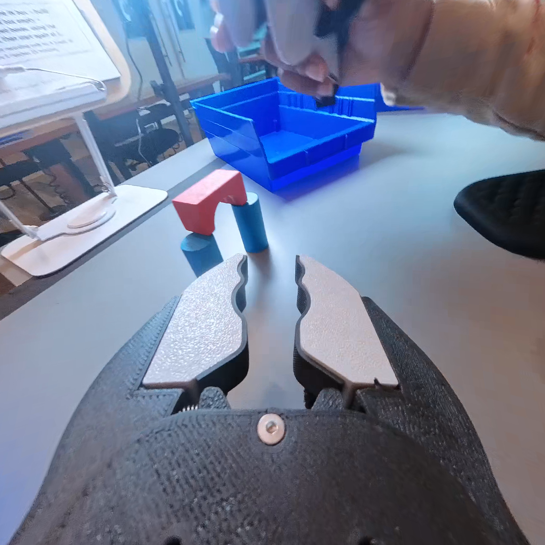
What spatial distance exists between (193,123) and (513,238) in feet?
14.420

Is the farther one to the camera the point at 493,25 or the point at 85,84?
the point at 85,84

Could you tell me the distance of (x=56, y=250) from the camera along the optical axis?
0.329 m

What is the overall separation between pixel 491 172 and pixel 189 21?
6312mm

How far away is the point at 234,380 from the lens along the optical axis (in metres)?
0.074

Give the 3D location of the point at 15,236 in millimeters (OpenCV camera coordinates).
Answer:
(-1905, -266, 1694)

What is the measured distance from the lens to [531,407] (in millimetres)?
134

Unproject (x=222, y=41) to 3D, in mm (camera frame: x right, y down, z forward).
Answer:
(-38, -177, 175)

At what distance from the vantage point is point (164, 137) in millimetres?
1967

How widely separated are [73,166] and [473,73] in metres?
1.863

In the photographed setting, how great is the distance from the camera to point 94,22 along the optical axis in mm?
309

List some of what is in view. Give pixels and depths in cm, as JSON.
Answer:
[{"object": "red arch block", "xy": [211, 203], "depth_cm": 18.6}, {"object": "white document stand", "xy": [73, 224], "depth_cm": 36.1}]

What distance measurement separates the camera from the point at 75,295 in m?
0.262

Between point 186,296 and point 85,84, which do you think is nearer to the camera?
point 186,296

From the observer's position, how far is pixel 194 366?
67 mm

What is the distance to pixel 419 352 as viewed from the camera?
71 millimetres

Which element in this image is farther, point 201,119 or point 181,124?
point 181,124

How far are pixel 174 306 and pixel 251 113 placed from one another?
1.882 feet
